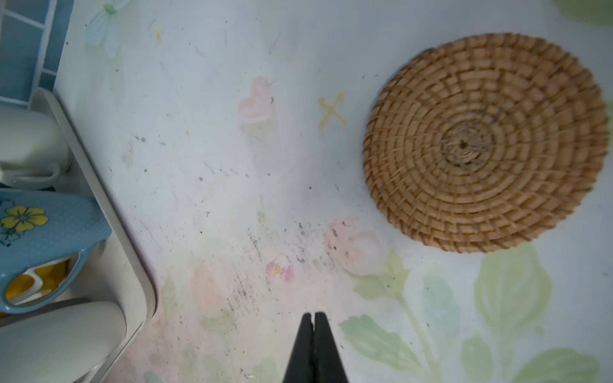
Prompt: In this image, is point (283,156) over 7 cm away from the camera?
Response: Yes

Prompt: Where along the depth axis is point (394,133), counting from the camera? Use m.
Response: 0.130 m

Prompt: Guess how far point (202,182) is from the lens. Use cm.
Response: 20.9 cm

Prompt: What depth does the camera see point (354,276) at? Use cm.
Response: 15.1 cm

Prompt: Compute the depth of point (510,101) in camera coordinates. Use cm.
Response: 10.8 cm

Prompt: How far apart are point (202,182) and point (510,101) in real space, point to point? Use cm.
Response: 23.1 cm

